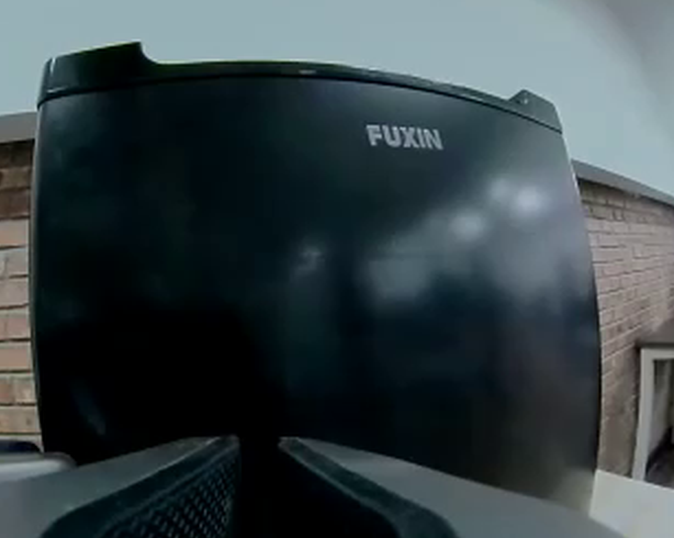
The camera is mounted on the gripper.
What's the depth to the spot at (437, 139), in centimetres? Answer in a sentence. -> From the viewpoint of this photo, the spot at (437, 139) is 20.7 centimetres away.
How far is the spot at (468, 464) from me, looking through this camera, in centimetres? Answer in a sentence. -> The range from the camera to the spot at (468, 464) is 17.2 centimetres.
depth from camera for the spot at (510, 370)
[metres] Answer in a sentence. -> The estimated depth of the spot at (510, 370) from the camera is 0.188 metres.
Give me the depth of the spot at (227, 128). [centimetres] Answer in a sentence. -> Seen from the camera, the spot at (227, 128) lies at a depth of 15.6 centimetres.
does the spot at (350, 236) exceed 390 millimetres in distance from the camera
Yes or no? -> no
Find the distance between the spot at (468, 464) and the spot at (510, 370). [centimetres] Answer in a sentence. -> Measured point to point, the spot at (468, 464) and the spot at (510, 370) are 5.8 centimetres apart.
